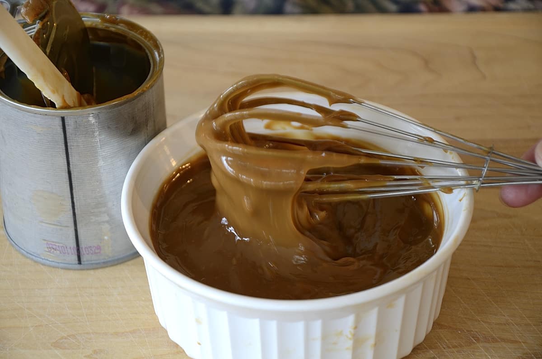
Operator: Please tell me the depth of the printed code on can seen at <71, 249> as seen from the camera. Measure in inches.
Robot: 19.0 in from the camera.
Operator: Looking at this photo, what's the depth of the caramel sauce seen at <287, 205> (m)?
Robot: Estimated at 0.432 m.
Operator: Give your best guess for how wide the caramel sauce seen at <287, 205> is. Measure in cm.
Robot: About 12.3 cm.
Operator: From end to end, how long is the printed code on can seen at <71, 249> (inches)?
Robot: Around 1.0 in, longest side.
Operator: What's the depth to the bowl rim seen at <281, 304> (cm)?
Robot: Estimated at 39.5 cm.
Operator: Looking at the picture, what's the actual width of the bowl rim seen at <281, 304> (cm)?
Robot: Around 12.4 cm, I'd say.
